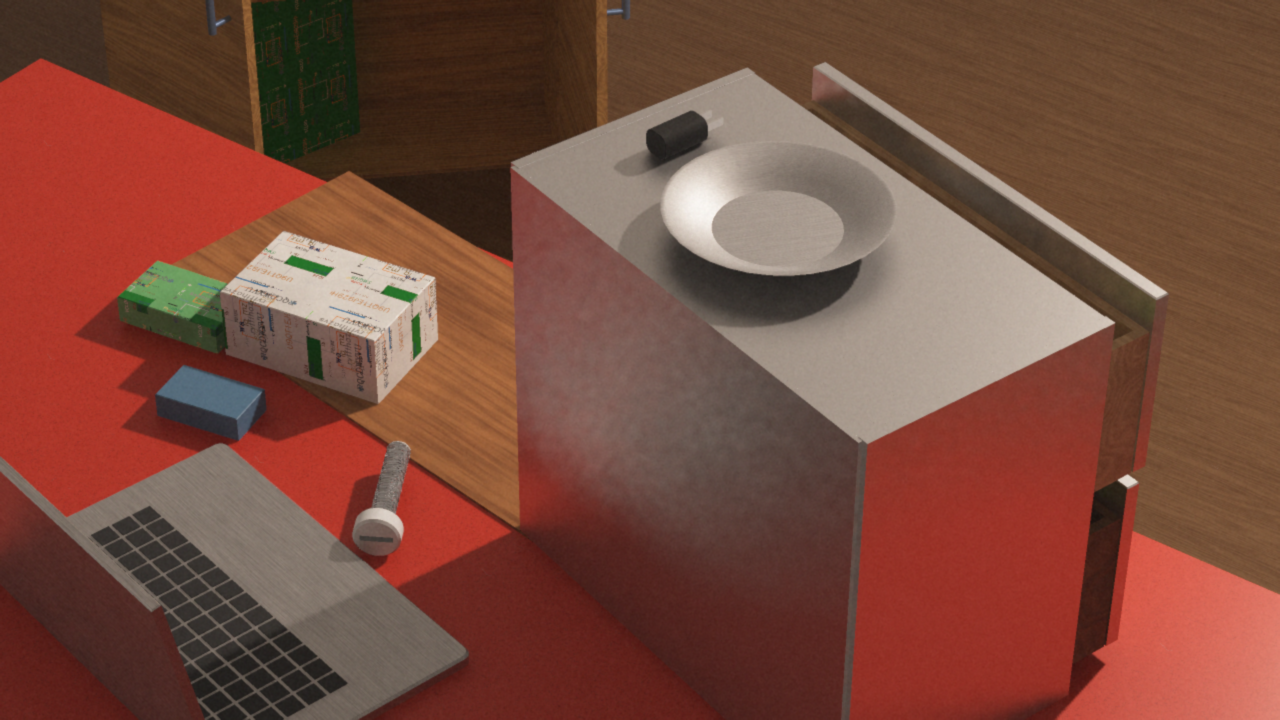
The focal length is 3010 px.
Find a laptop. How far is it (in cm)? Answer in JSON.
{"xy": [221, 597], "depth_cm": 228.2}
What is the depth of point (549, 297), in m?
2.176
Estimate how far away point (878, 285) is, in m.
2.040
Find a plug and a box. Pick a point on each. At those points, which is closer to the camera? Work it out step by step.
Plug: pixel (680, 133), depth ≈ 215.5 cm
Box: pixel (330, 316), depth ≈ 247.0 cm
Depths: 215.5 < 247.0
Closer to the camera: plug
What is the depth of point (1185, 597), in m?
2.305
